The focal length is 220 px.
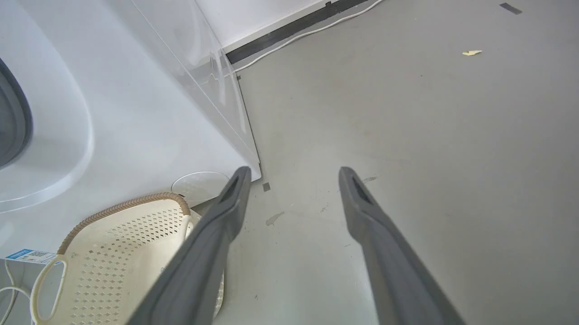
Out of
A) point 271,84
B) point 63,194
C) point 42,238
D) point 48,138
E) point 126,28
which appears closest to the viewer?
point 126,28

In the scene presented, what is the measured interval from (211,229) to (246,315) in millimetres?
420

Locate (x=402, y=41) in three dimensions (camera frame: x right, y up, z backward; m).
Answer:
(0.335, 0.343, -0.630)

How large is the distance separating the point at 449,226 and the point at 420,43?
51.1 cm

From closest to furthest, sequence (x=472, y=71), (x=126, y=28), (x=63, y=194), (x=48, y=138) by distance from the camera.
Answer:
(x=126, y=28) < (x=48, y=138) < (x=63, y=194) < (x=472, y=71)

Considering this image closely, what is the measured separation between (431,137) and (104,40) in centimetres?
55.6

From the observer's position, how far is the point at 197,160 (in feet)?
1.27

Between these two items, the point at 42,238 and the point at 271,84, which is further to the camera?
the point at 271,84

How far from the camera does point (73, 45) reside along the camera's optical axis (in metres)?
0.21

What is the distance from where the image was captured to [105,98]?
0.26m

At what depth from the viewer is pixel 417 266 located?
0.06 metres

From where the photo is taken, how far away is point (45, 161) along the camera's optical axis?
12.60 inches

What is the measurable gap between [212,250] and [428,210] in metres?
0.44

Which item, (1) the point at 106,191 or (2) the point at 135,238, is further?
(2) the point at 135,238

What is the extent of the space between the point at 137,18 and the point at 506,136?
629 mm

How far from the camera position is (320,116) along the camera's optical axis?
58.5cm

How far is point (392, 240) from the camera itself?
0.07 meters

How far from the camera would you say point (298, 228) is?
1.488ft

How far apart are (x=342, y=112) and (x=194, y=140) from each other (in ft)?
1.23

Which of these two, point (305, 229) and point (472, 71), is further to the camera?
point (472, 71)

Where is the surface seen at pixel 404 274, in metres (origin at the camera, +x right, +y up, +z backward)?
(0.033, -0.032, -0.061)

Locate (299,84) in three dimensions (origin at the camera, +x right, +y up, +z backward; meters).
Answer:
(0.037, 0.229, -0.669)

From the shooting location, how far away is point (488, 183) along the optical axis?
387mm
